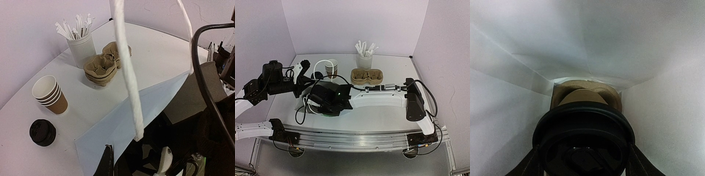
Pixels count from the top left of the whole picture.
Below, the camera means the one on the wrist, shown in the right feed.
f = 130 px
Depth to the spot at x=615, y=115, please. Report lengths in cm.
8.4 cm.
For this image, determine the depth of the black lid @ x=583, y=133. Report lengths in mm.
76 mm.
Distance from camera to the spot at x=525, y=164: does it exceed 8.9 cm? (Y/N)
N.
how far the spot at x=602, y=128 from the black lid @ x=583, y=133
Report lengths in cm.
1.2 cm.
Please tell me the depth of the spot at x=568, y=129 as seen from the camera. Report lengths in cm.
7.4 cm.
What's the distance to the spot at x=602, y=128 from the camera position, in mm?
76 mm.
